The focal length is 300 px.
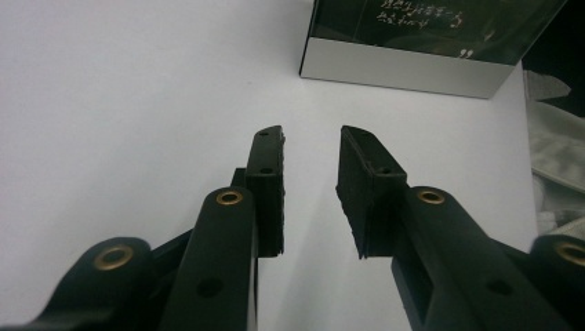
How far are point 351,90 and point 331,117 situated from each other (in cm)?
3.2

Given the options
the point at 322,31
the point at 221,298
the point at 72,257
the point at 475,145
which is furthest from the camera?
the point at 475,145

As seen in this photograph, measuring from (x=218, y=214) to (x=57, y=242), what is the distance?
4.31 inches

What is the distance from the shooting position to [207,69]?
0.652ft

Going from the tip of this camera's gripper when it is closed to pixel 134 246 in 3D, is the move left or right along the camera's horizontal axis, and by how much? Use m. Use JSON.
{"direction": "left", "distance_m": 0.038}

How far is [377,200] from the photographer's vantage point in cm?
8.1

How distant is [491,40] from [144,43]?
0.774 ft

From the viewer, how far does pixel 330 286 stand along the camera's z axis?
0.14m

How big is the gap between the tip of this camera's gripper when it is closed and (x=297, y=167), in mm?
67

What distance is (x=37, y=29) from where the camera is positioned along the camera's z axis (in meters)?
0.19

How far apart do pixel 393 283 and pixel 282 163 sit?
0.10m

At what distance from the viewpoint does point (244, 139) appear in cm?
17.7

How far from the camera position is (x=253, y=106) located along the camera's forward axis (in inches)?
7.51

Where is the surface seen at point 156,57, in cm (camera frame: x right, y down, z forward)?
(-9.0, -7.1, 19.6)

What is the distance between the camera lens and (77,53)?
7.32 inches

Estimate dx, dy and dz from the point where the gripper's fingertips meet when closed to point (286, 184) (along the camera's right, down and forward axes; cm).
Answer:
(-0.8, 1.5, 6.0)

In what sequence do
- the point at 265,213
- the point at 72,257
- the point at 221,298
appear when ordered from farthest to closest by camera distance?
the point at 72,257 → the point at 265,213 → the point at 221,298

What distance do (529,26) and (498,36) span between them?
0.062 feet

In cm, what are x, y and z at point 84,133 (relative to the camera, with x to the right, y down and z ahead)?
(-11.2, -1.8, 16.1)

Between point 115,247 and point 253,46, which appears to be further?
point 253,46

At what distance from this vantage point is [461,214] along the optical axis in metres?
0.07

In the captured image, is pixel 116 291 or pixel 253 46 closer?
pixel 116 291

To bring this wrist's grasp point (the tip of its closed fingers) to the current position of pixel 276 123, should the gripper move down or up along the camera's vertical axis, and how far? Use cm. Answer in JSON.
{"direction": "up", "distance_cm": 2.2}

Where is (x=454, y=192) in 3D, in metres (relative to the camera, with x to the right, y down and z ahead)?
(0.102, 0.017, 0.187)

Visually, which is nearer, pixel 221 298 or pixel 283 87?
pixel 221 298

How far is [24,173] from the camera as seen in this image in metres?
0.14
